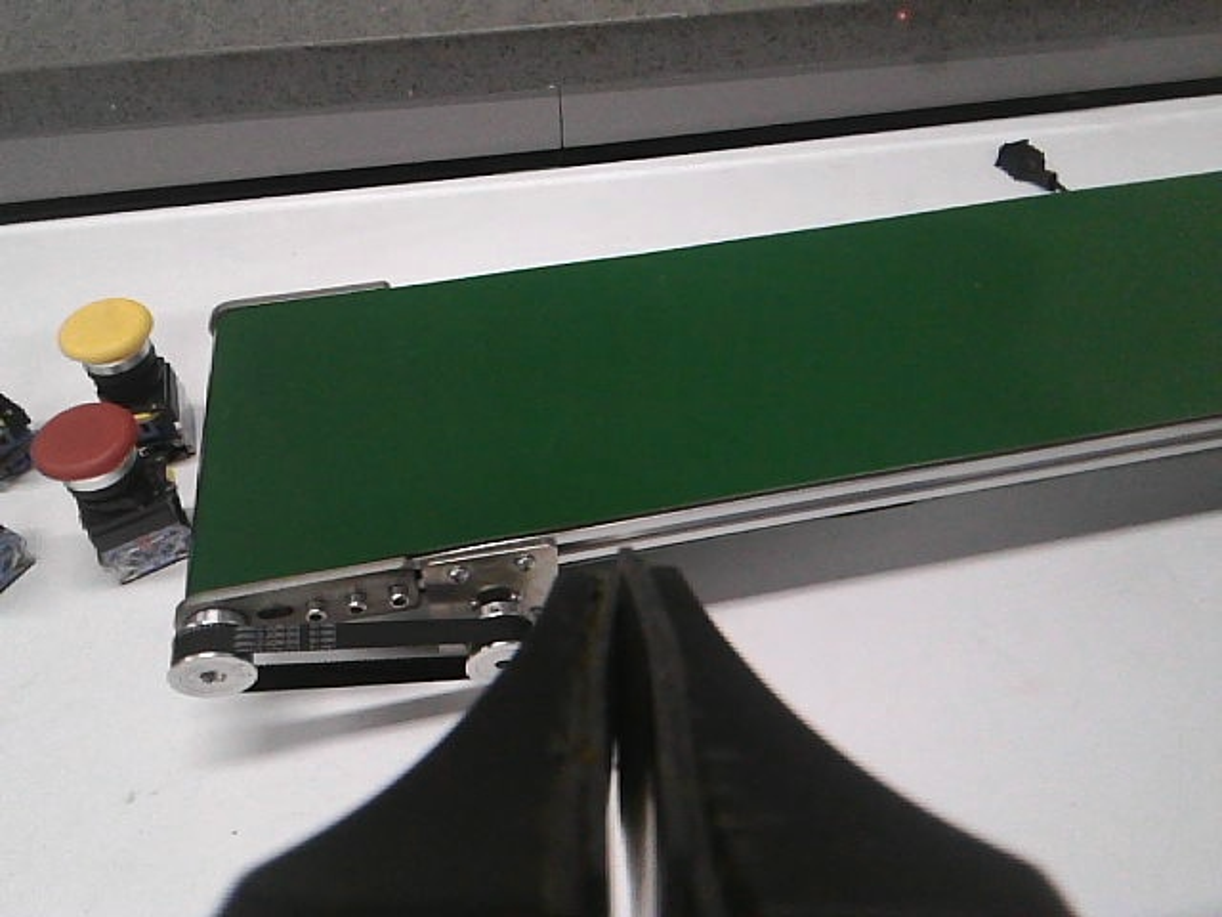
the yellow button near (104, 333) grasp width: 0.037 m
the green conveyor belt z distance from camera: 0.378 m
